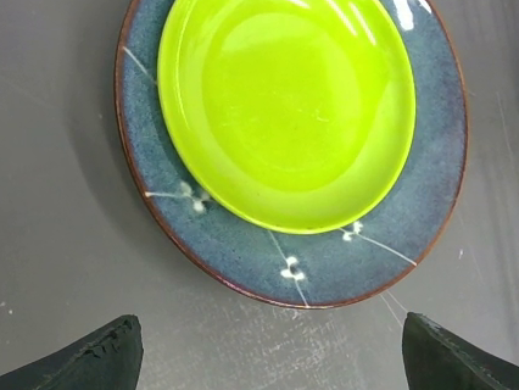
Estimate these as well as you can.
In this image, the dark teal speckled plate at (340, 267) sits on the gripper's right.
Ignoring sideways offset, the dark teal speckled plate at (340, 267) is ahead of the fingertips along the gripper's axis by 9.3 centimeters.
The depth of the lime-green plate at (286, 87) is 26.5 centimeters.
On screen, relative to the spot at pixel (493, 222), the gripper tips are lower.
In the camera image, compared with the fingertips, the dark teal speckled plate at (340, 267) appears higher.
